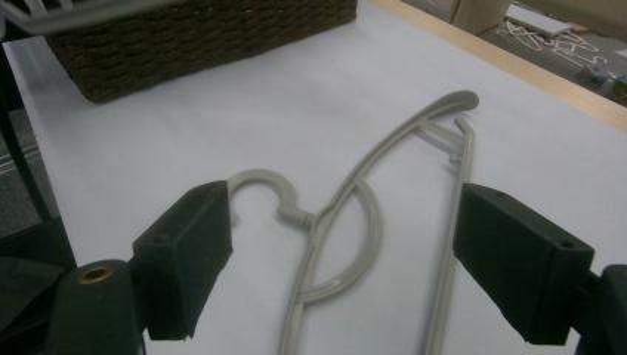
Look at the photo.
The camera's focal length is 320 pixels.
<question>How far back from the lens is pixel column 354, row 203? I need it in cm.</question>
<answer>27.2 centimetres</answer>
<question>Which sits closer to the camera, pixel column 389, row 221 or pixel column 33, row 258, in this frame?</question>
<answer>Pixel column 389, row 221</answer>
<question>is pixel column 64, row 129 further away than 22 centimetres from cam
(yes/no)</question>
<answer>Yes</answer>
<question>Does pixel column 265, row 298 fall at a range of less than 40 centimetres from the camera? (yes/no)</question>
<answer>Yes</answer>
